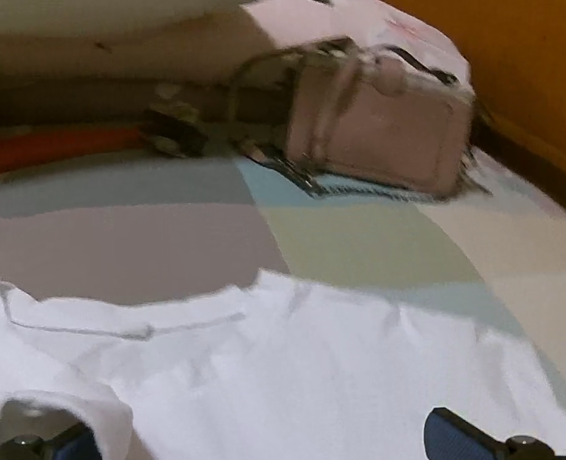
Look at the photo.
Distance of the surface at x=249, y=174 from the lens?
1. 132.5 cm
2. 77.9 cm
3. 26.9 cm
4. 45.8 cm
4
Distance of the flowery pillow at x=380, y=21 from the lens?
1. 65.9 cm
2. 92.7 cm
1
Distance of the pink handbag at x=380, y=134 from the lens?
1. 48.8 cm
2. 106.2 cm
1
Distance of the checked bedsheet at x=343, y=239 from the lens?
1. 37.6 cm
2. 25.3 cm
1
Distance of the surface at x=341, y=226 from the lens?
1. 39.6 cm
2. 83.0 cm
1
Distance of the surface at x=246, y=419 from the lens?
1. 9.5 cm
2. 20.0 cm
2
